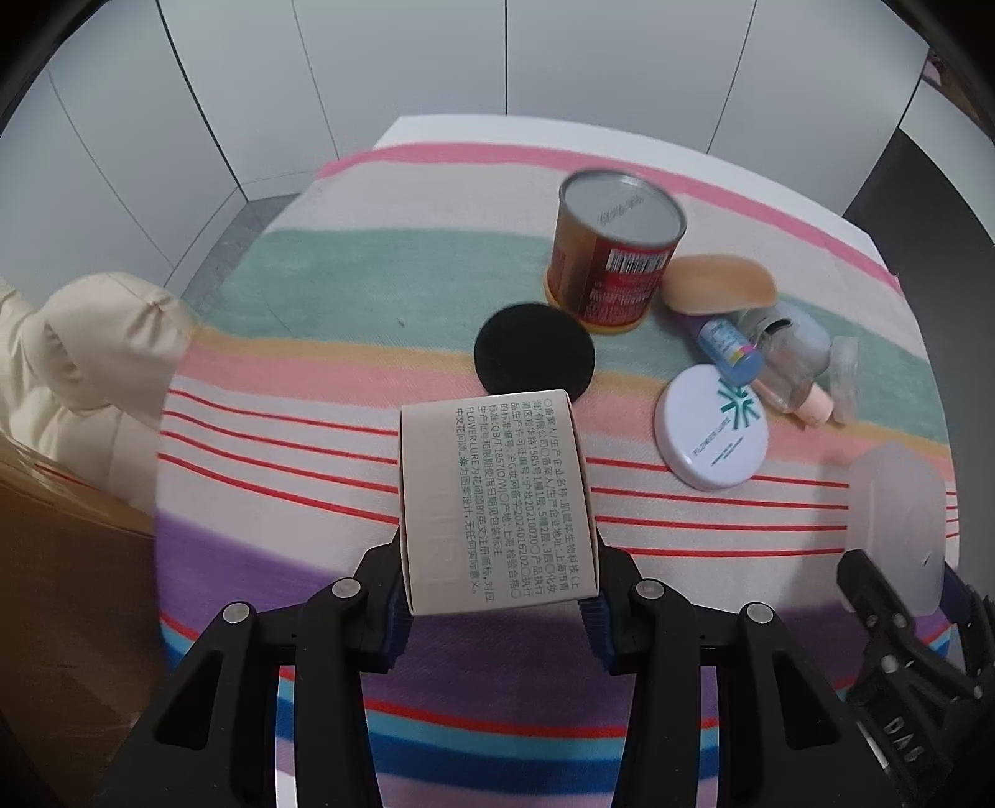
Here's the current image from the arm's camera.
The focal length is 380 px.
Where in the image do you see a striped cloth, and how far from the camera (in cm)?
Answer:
(280, 436), 16.2cm
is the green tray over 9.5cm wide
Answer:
not found
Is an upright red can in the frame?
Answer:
yes
